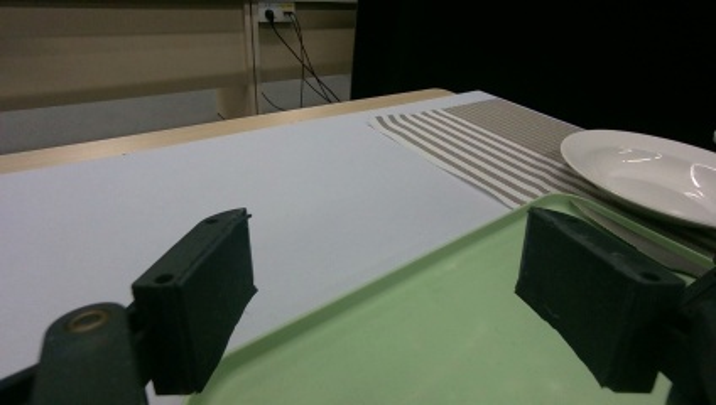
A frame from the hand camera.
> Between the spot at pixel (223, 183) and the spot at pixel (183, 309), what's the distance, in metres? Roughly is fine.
0.31
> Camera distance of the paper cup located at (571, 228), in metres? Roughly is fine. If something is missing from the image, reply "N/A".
N/A
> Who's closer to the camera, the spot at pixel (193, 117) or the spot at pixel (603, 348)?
spot at pixel (603, 348)
